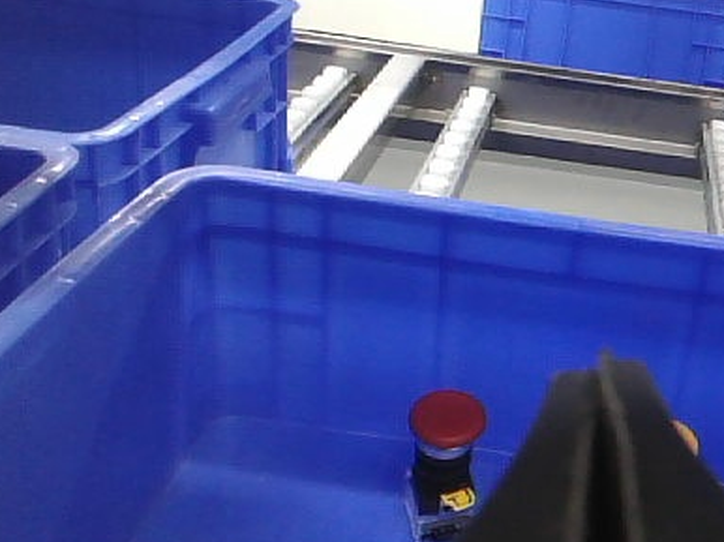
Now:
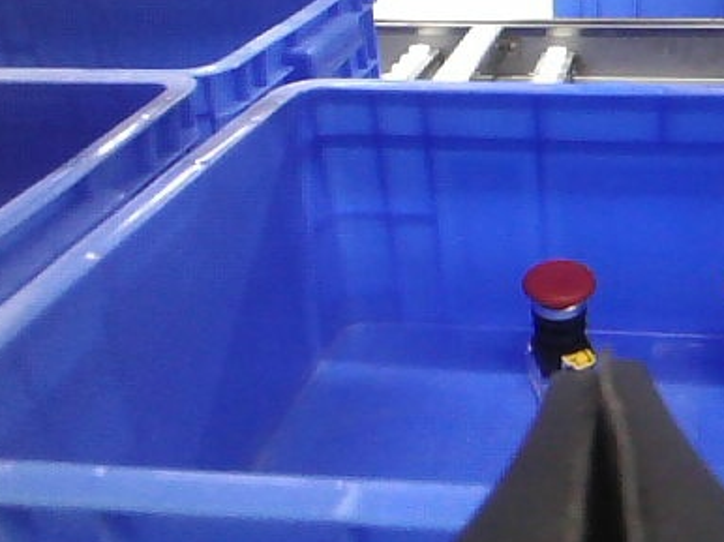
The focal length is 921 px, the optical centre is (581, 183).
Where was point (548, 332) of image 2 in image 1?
[429, 469]
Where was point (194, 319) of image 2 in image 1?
[41, 453]
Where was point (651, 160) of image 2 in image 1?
[558, 291]
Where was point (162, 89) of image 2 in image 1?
[39, 159]
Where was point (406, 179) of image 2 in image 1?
[298, 279]
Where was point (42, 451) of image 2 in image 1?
out of view
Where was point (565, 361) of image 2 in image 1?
[444, 499]
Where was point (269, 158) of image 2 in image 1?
[149, 258]
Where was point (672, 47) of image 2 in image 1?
[594, 103]
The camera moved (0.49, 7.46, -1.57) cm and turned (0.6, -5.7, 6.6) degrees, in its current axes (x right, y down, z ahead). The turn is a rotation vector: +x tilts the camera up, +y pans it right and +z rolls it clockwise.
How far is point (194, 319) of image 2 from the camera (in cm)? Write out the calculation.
In image 1: (41, 453)
Lens distortion: small
Without the rotation = (41, 453) rotated by (-0.6, 5.7, -6.6) degrees = (189, 502)
Disparity in y = 502 - 319 = 183 px
Pixels from centre = 502 - 183 = 319 px
Depth = (focal length * move down - pixels from centre * move ahead) / disparity = (921 * 7.46 - 319 * (-1.57)) / 183 = (6870.66 - (-500.83)) / 183 = 7371.49 / 183 = 40.3 cm
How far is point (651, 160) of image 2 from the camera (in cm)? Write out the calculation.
In image 1: (558, 291)
Lens distortion: small
Without the rotation = (558, 291) rotated by (-0.6, 5.7, -6.6) degrees = (663, 298)
Disparity in y = 298 - 160 = 138 px
Pixels from centre = 298 - 183 = 115 px
Depth = (focal length * move down - pixels from centre * move ahead) / disparity = (921 * 7.46 - 115 * (-1.57)) / 138 = (6870.66 - (-180.55)) / 138 = 7051.21 / 138 = 51.1 cm
